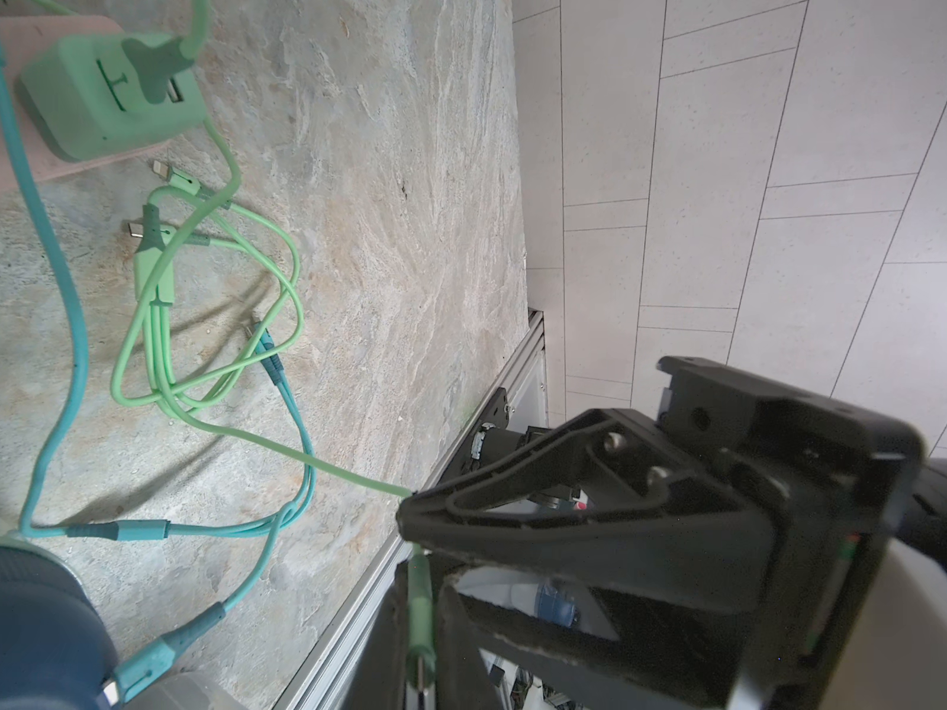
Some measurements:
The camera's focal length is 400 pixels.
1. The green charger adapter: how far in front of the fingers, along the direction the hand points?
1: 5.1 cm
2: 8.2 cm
2
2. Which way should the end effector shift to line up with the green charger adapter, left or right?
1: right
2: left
2
